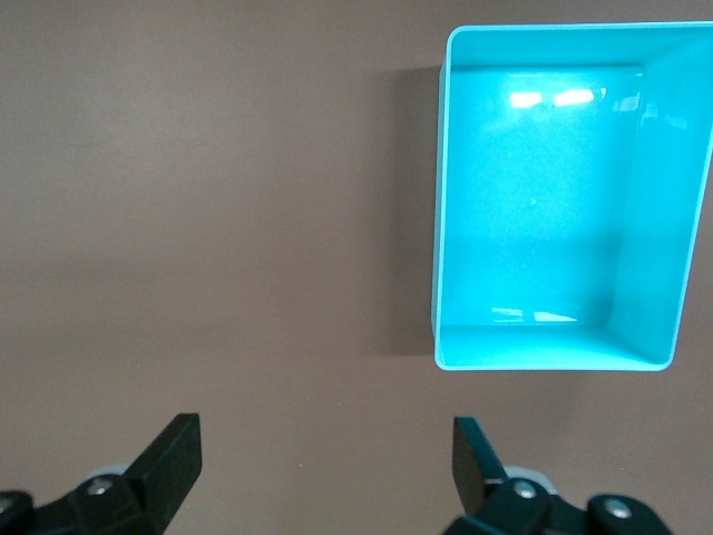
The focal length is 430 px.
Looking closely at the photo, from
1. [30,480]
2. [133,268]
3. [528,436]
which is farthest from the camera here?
[30,480]

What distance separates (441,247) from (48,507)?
0.360 meters

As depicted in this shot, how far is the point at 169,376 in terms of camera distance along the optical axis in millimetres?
565

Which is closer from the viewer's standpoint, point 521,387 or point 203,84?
point 203,84

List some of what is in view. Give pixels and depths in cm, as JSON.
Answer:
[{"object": "turquoise bin", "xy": [443, 201], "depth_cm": 40.6}]

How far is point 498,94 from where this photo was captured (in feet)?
1.534

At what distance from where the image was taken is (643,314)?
1.525 feet

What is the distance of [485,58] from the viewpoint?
0.436 meters

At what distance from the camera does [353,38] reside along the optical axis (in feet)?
1.506

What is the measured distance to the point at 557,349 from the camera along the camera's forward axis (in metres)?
0.466

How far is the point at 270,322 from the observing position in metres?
0.542

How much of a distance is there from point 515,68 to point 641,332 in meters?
0.318

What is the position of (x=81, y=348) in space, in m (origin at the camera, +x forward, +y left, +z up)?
(0.558, 0.362, -0.103)

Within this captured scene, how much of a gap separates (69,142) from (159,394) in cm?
33.1

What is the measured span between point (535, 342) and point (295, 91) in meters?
0.386

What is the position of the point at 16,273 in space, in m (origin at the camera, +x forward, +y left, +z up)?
(0.535, 0.430, -0.005)

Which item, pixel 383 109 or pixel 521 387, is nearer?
pixel 383 109

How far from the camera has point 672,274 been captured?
42.3 centimetres
